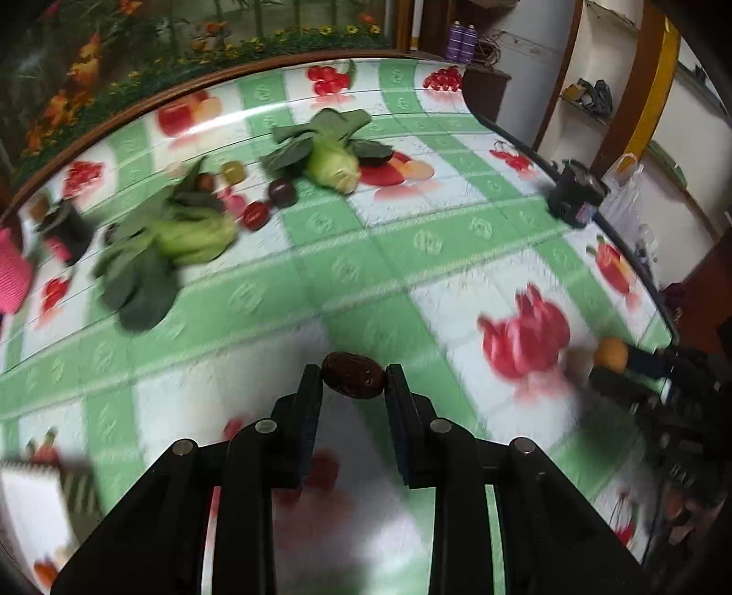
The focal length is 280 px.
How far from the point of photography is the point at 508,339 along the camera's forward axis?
165mm

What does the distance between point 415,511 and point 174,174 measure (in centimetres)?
37.0

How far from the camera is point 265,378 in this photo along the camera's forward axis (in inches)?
5.80

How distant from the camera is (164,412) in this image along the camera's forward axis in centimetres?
13.1

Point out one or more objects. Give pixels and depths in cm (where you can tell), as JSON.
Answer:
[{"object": "small brown fruit", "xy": [206, 181], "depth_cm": 22.3}, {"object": "fruit-print tablecloth", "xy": [411, 238], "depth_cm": 20.7}, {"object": "dark plum", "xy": [282, 192], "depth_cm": 21.1}, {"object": "notebook", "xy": [27, 499]}, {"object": "dark cup", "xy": [68, 228]}, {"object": "orange ball", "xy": [610, 354]}]

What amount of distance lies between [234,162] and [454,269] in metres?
0.220

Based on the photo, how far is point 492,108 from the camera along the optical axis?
3.716ft

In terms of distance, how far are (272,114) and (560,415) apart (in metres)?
0.427

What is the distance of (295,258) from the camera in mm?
193

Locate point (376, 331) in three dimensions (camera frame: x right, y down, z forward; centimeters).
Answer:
(1.4, 1.8, 16.5)

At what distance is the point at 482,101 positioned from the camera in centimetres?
107.9

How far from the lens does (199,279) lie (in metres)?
0.181

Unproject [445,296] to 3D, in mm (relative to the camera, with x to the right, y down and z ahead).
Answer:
(62, -2, 181)

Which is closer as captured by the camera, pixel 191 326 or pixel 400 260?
pixel 191 326

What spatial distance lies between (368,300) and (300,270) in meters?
0.051

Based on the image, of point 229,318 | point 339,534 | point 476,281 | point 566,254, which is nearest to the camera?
point 339,534

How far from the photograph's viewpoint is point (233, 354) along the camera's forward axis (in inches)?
6.04

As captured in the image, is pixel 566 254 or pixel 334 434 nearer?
pixel 334 434
